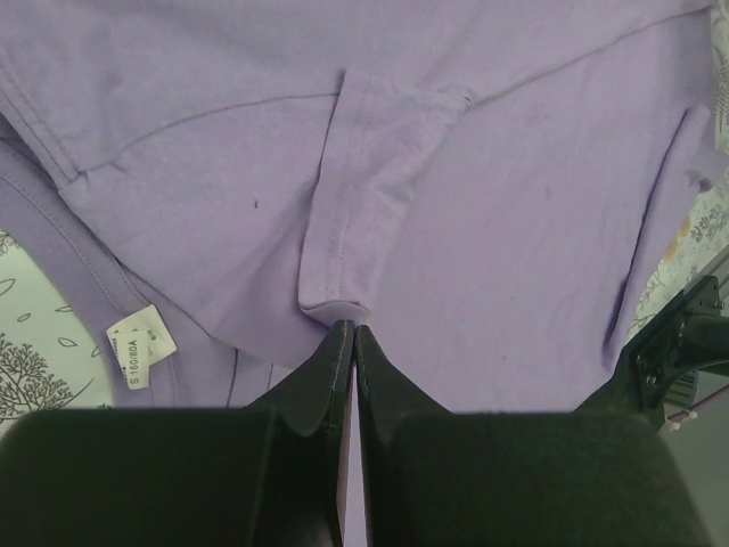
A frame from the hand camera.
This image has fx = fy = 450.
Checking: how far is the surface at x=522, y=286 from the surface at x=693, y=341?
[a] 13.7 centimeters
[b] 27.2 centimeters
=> b
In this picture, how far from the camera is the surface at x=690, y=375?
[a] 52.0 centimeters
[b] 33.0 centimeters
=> a
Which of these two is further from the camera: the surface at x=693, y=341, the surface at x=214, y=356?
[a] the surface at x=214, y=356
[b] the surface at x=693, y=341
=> b
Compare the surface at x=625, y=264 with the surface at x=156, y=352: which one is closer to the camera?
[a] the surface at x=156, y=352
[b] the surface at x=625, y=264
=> a
